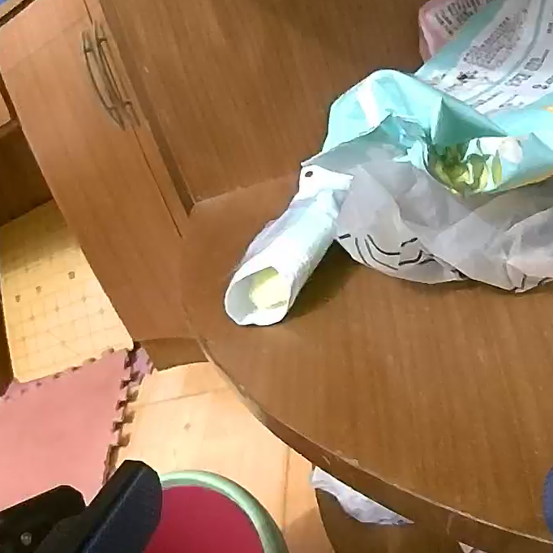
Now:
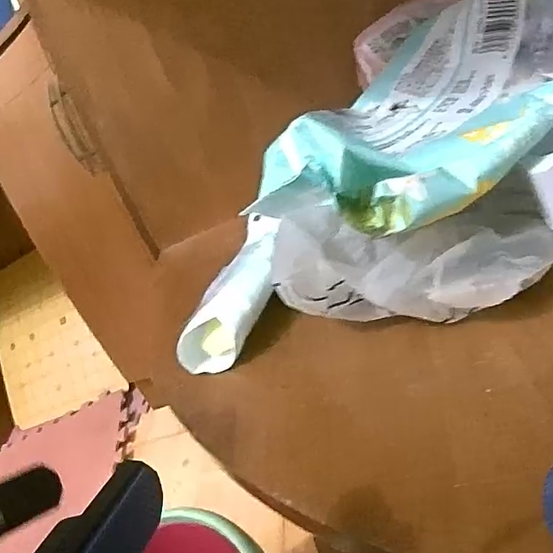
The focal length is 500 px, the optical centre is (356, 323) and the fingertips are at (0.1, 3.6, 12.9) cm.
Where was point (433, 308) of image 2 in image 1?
[507, 275]
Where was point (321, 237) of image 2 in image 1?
[394, 193]
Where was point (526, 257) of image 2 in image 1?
out of view
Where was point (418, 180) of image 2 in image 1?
[514, 142]
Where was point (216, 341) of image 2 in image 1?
[267, 292]
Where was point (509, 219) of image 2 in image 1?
out of view
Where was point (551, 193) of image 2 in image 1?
out of view
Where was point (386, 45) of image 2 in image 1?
[452, 17]
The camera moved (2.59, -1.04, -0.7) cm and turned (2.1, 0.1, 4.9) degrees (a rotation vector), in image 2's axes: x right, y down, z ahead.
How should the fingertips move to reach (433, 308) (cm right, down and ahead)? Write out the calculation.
Same point in image 1: (507, 275)
Lens distortion: small
Corrected for the turn = (507, 275) rotated by (-2.1, -0.1, -4.9) degrees = (502, 281)
Parallax in x = 502 - 433 = 69 px
Pixels from centre = 502 - 356 = 146 px
Depth = (focal length * move right - pixels from centre * move ahead) / parallax = (500 * 2.59 - 146 * (-0.7)) / 69 = (1295 - (-102.2)) / 69 = 1397.2 / 69 = 20.2 cm
Right of the camera = (x - centre x) * depth / focal length = (433 - 356) * 20.2 / 500 = 3.1 cm
Down from the camera = (y - centre y) * depth / focal length = (308 - 323) * 20.2 / 500 = -0.6 cm
Offset = (right, down, depth) - fingertips = (3.1, -0.6, 20.2) - (0.1, 3.6, 12.9) = (3.0, -4.2, 7.3) cm
Between the fingers? no
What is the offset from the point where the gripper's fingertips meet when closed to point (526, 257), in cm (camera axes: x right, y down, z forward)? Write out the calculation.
Same point in image 1: out of view, so can't triangulate
Depth ≈ 18.9 cm
Right of the camera ≈ 6.7 cm
Down from the camera ≈ -2.6 cm
Offset = (right, down, depth) - fingertips = (6.7, -2.6, 18.9) - (0.1, 3.6, 12.9) = (6.6, -6.2, 6.0) cm
Between the fingers? no
